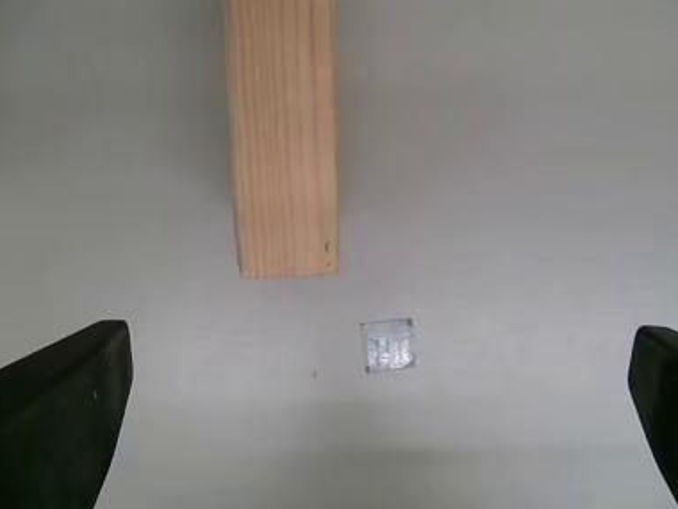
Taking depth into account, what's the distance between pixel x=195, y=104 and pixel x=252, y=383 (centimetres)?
13.1 centimetres.
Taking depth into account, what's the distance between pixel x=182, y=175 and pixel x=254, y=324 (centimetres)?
7.5 centimetres.
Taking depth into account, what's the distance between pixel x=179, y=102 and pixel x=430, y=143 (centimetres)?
10.7 centimetres.
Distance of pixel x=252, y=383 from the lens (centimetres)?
32.7 centimetres.
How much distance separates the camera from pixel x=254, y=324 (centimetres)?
31.7 centimetres.
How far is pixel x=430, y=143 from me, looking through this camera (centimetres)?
29.4 centimetres.
